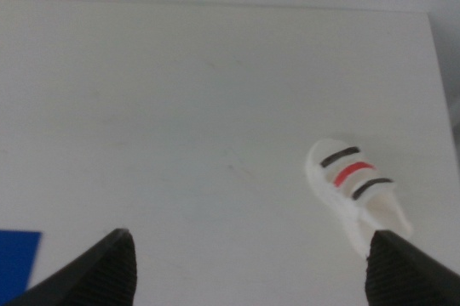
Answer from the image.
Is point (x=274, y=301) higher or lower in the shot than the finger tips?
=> Lower.
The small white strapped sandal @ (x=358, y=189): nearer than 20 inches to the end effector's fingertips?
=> Yep.
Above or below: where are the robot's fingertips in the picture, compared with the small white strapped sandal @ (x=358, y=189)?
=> Below.
